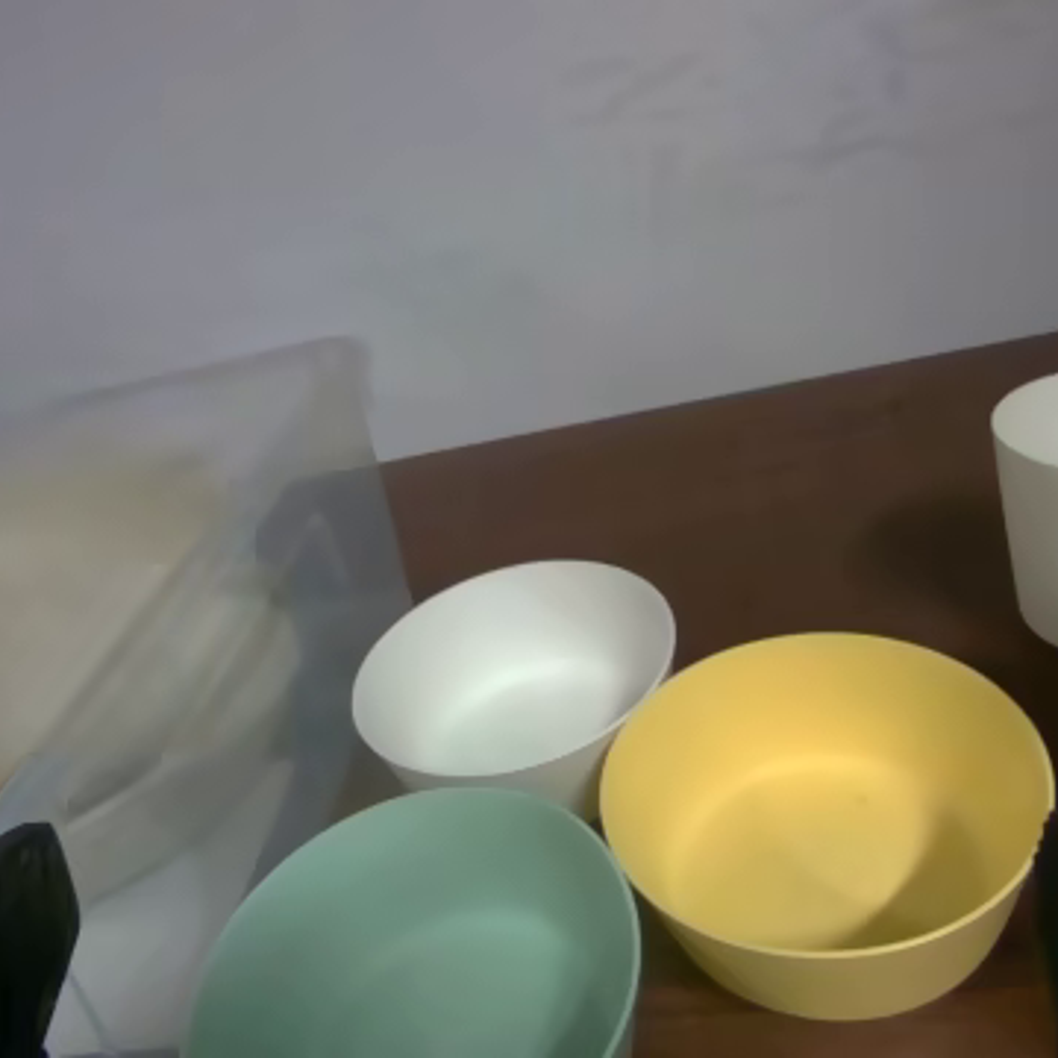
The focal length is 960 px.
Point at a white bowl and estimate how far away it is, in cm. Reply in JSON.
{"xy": [501, 686], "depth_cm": 40.0}
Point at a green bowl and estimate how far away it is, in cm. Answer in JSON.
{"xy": [430, 941], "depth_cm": 29.6}
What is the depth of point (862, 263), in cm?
56.1
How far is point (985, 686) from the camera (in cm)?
27.5
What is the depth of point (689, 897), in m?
0.292
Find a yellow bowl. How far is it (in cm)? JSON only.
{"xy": [827, 774], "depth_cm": 31.7}
